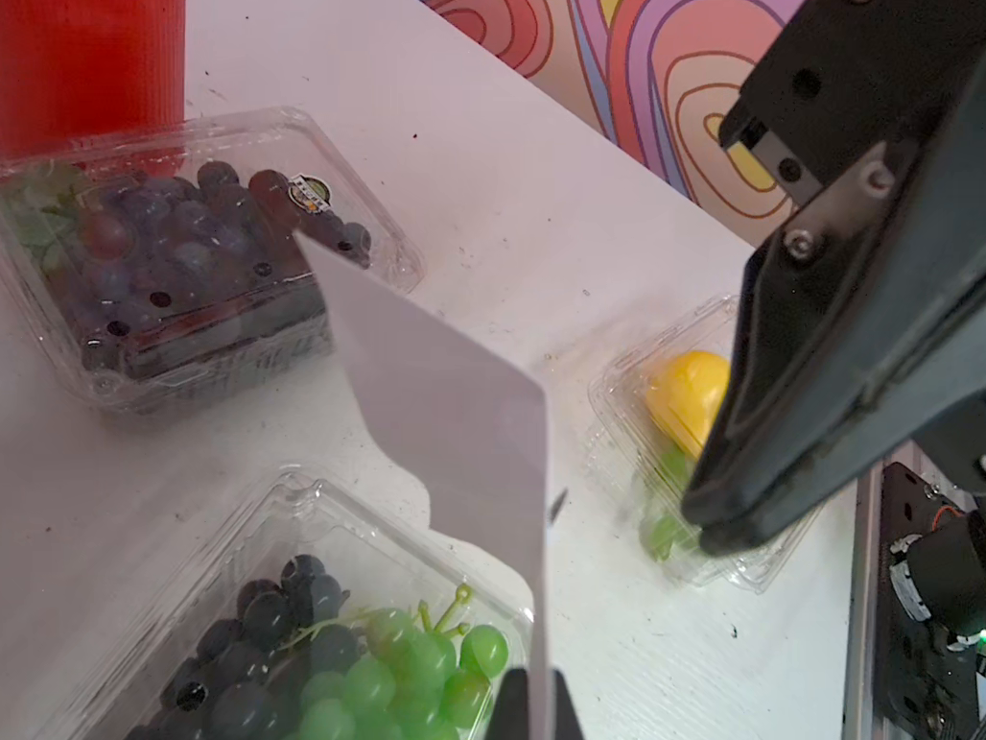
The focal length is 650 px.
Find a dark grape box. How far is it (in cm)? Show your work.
Position in the image: (136, 231)
Edges: (30, 326), (332, 145)
Size in the image = sqrt((332 - 30)**2 + (326 - 145)**2) = 352 px
Real size ~ 17.0 cm
Distance from the camera = focal length * real size / size in the image = 650 * 17.0 / 352 = 31.4 cm
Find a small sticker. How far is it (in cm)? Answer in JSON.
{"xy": [309, 192], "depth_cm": 33.7}
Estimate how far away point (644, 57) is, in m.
0.646
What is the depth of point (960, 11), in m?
0.109
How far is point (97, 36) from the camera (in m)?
0.303
